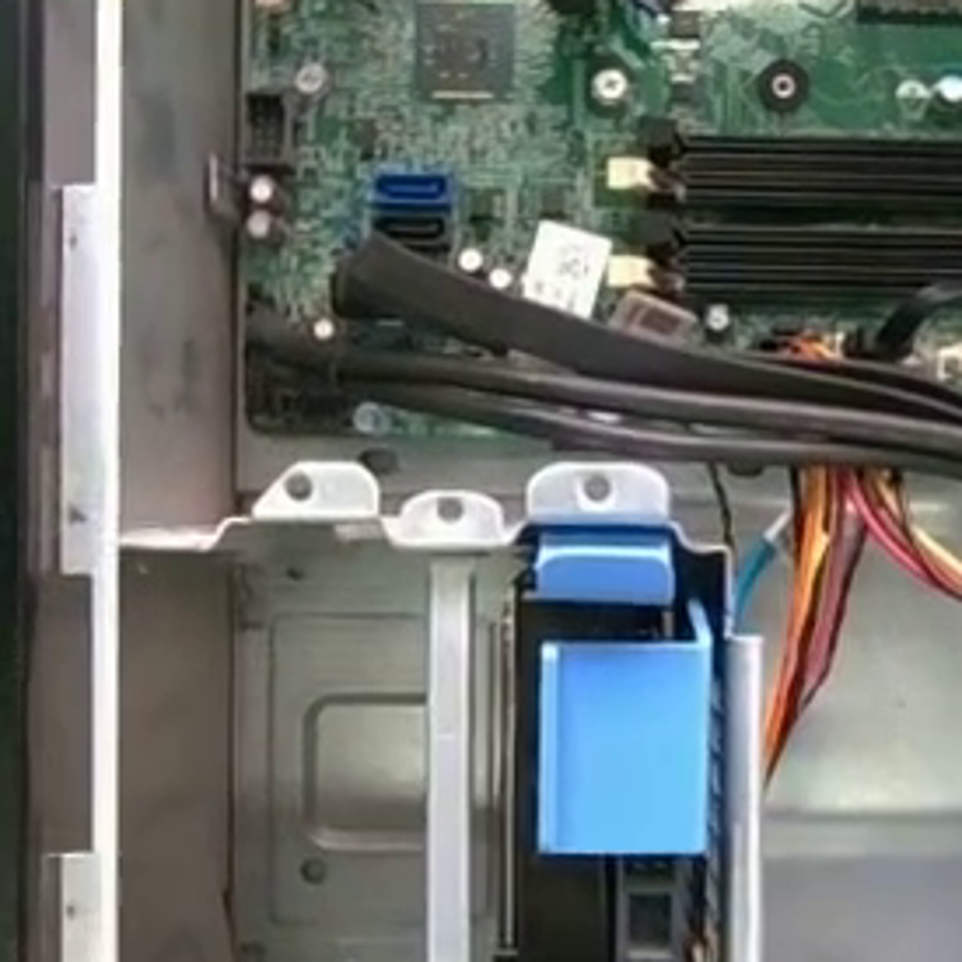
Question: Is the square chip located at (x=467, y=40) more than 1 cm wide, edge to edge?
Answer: Yes

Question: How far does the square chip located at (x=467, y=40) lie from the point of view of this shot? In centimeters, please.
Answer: 30.8 cm

